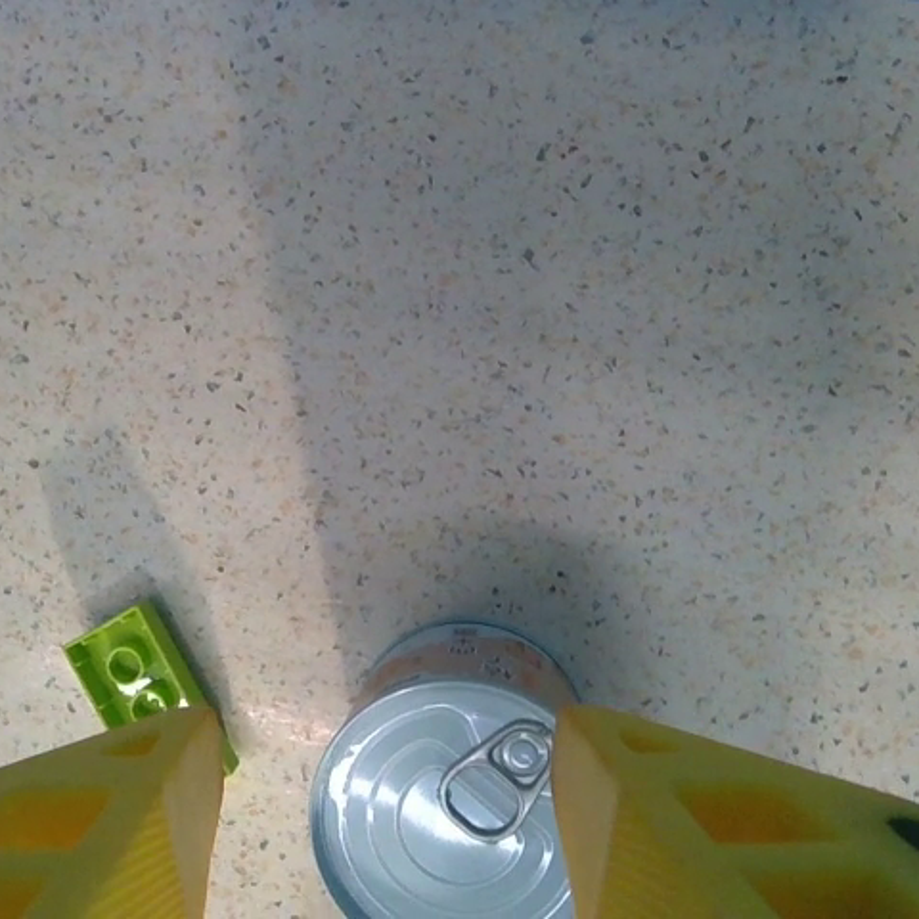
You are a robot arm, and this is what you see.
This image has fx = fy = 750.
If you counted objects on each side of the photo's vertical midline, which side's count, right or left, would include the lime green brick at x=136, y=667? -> left
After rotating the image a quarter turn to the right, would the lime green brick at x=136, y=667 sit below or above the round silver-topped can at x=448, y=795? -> above
